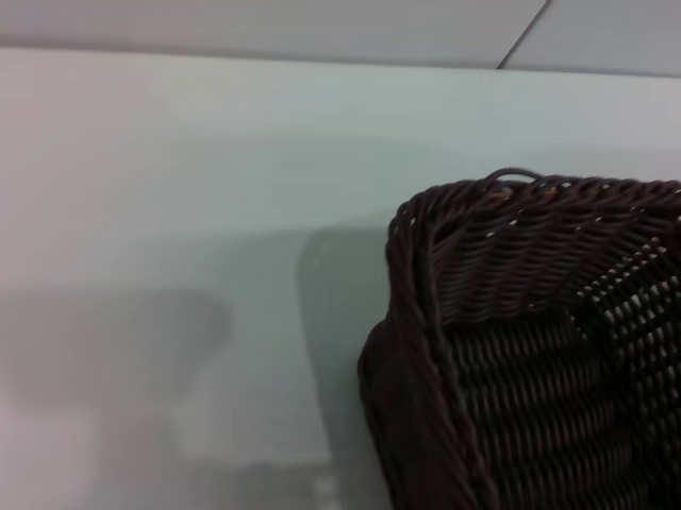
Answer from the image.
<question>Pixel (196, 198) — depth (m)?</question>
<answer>Maybe 0.478 metres.</answer>
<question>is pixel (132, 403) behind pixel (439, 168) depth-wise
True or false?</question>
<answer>false</answer>
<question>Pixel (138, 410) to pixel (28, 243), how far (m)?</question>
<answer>0.137 metres</answer>
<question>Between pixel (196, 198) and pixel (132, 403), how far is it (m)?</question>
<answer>0.158 metres or so.</answer>
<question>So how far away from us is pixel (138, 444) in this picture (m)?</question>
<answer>It's about 0.384 metres away.</answer>
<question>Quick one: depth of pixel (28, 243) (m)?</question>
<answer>0.431 metres from the camera.</answer>
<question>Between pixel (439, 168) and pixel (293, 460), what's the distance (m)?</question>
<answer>It's about 0.277 metres.</answer>
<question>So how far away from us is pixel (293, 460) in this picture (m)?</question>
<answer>It's roughly 0.402 metres from the lens.</answer>
